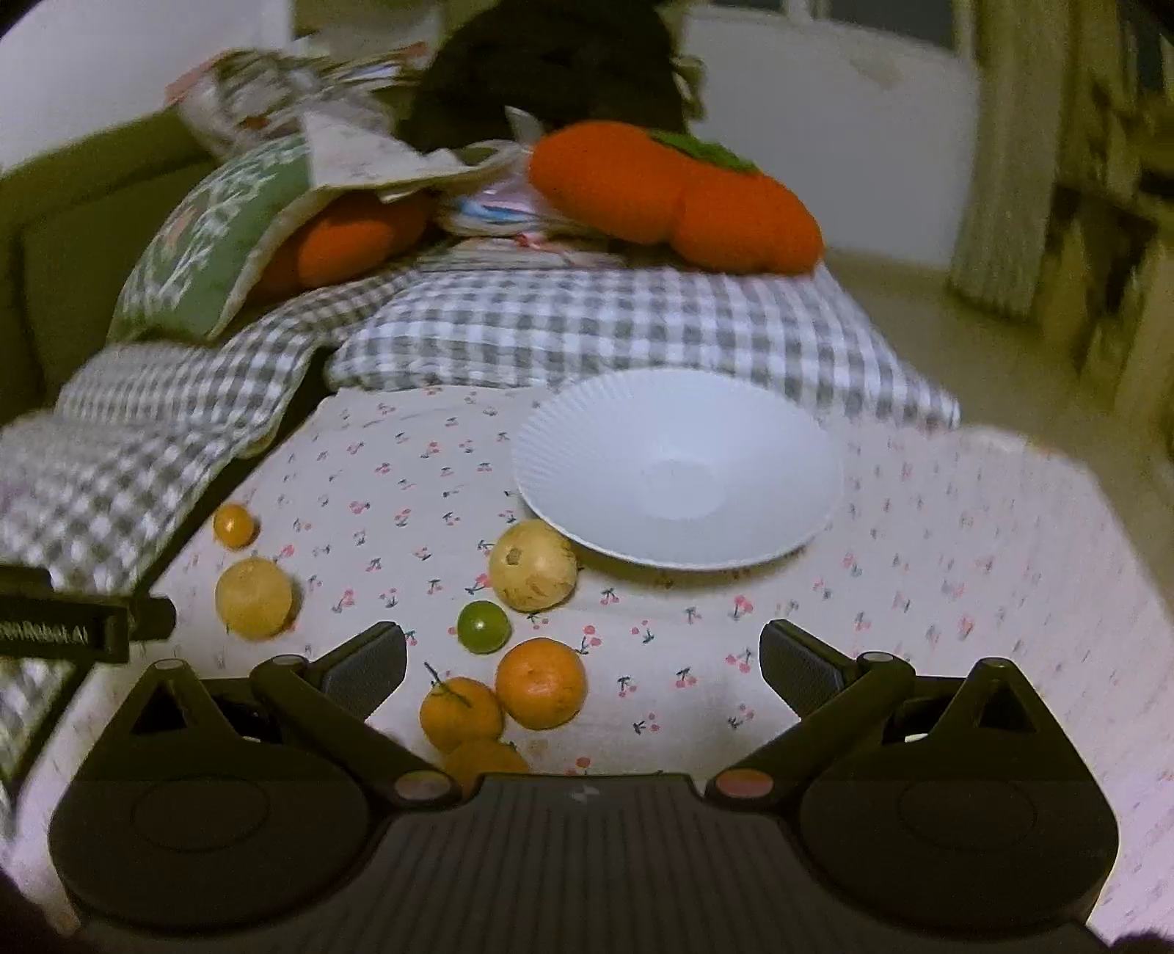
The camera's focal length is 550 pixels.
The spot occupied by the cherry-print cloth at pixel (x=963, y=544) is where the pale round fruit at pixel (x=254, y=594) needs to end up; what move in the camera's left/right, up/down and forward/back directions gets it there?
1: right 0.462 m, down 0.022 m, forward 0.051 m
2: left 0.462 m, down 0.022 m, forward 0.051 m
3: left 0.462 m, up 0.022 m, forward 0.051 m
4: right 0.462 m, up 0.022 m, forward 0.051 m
4
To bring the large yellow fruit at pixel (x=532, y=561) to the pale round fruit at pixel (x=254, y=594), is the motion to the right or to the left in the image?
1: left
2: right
1
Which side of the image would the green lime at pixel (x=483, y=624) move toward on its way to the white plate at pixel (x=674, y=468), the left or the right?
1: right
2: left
1
